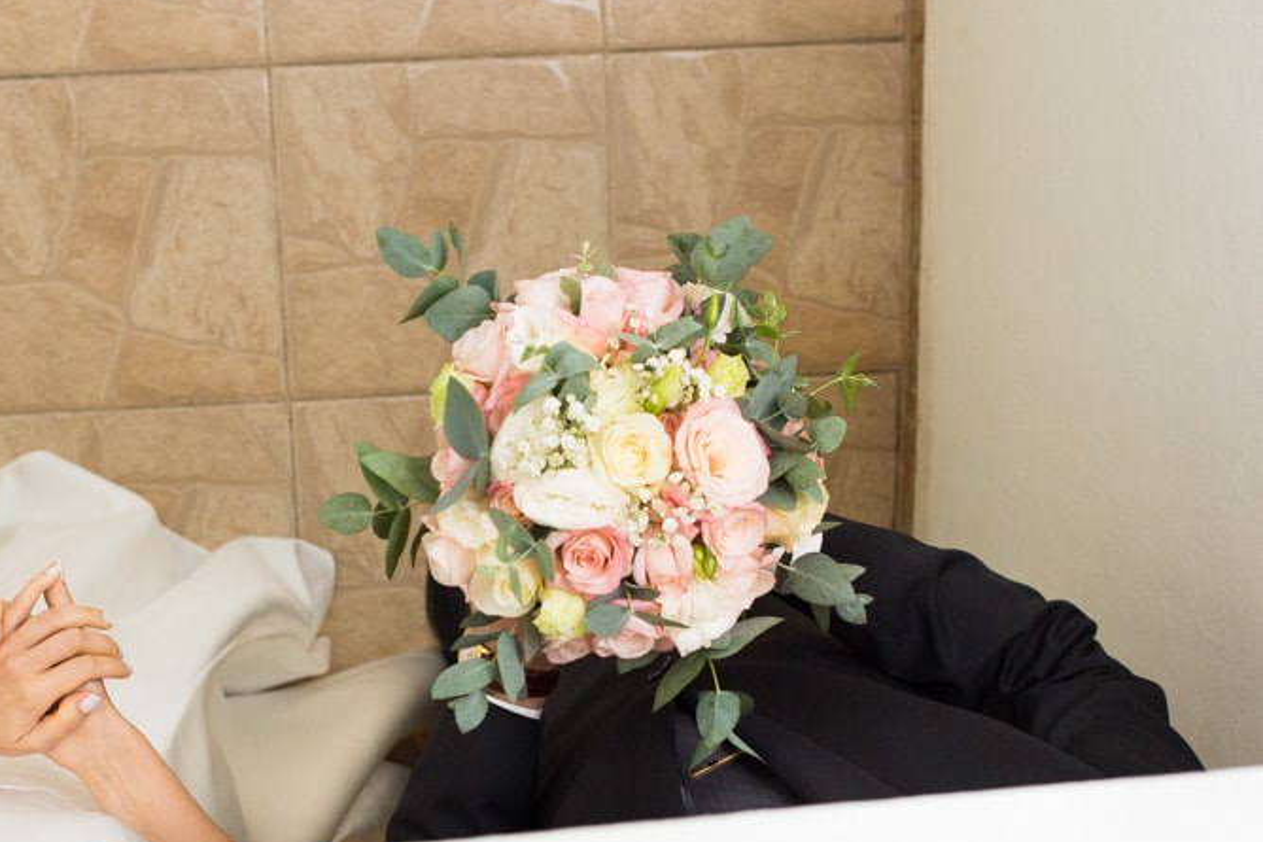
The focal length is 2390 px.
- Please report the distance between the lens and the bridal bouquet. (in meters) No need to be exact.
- About 1.6m
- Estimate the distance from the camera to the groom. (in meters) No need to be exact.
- About 1.9m
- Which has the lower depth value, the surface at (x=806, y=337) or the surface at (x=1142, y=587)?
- The surface at (x=1142, y=587)
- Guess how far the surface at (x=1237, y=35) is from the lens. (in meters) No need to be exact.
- About 1.8m
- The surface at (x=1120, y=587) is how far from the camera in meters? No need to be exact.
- About 2.0m
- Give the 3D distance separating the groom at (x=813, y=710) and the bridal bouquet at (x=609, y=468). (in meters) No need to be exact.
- About 0.4m
